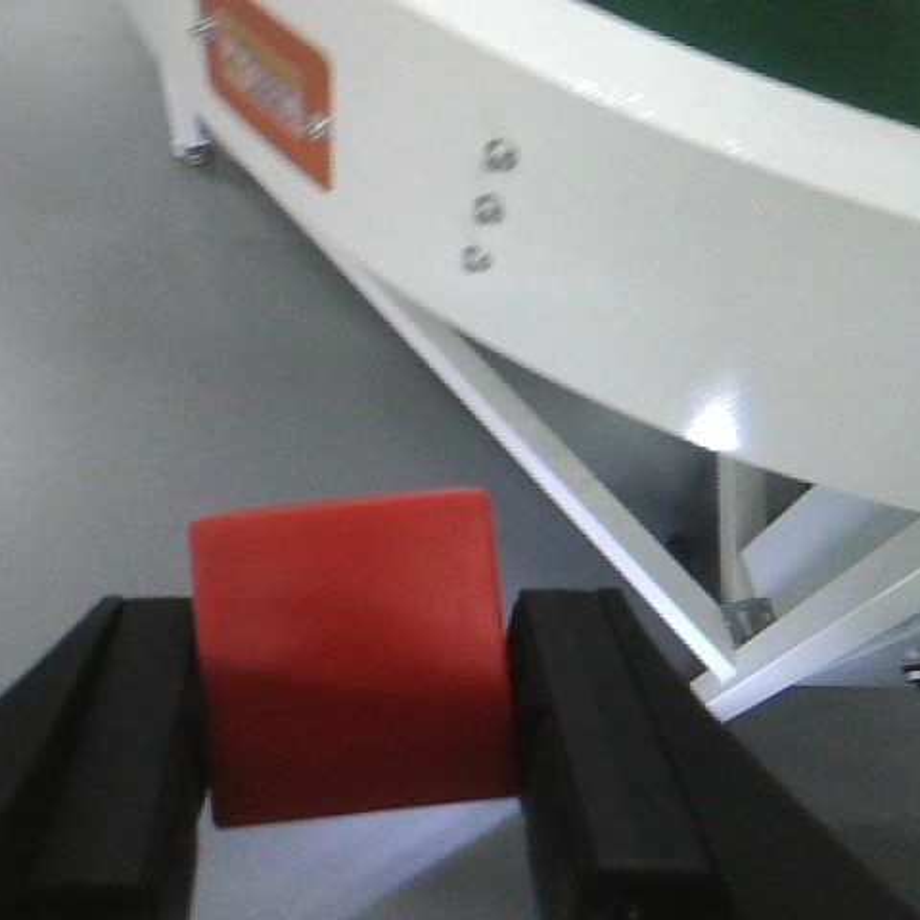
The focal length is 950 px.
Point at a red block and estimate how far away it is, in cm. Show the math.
Position in the image: (351, 650)
Edge pixels: (335, 503), (368, 810)
Size in pixels = sqrt((368 - 335)^2 + (810 - 503)^2) = 309 px
Real size: about 3.5 cm
Distance from the camera = focal length * real size / size in pixels = 950 * 3.5 / 309 = 10.8 cm
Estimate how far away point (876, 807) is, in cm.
101.4
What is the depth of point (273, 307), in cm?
134.1
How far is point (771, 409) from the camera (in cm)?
51.9
